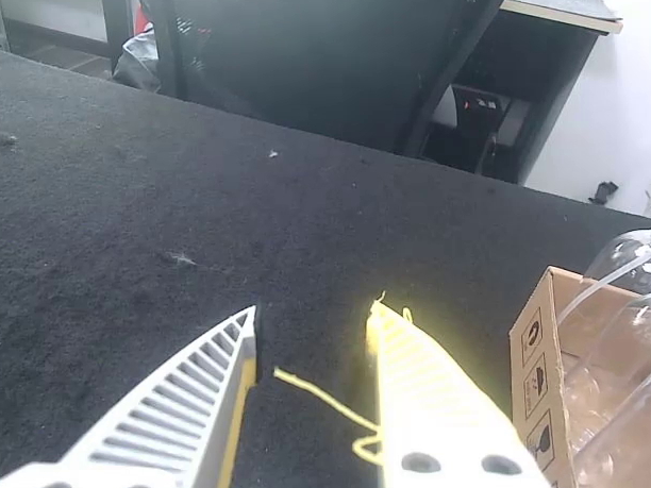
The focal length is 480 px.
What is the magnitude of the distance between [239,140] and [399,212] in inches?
6.15

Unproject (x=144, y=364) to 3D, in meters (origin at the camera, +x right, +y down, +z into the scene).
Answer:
(-0.088, 0.058, 0.236)

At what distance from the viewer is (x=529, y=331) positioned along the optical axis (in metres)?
0.262

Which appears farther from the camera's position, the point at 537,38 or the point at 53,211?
the point at 537,38

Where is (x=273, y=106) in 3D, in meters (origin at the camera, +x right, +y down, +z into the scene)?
(-0.077, -0.203, 0.714)

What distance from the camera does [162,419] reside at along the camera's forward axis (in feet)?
0.285

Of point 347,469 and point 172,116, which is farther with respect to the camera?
point 172,116

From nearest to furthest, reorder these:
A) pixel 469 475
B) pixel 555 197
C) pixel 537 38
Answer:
pixel 469 475, pixel 555 197, pixel 537 38

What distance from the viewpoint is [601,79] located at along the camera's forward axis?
57.12 inches

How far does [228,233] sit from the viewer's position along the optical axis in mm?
325

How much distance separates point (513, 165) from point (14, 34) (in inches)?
77.12

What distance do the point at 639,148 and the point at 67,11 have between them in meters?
2.142

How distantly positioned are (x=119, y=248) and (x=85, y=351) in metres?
0.079

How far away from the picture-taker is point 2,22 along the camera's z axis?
1.817 meters

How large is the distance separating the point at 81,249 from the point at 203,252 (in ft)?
0.236

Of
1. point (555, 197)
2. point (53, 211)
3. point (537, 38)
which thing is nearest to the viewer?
point (53, 211)

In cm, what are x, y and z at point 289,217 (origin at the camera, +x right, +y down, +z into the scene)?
(-2.6, -1.9, 34.9)

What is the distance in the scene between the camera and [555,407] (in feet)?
0.659

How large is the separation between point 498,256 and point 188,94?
574 mm

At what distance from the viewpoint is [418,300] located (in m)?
0.302

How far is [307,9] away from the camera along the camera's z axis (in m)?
0.613

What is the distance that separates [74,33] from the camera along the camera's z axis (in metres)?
1.973

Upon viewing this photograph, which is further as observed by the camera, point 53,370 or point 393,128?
point 393,128
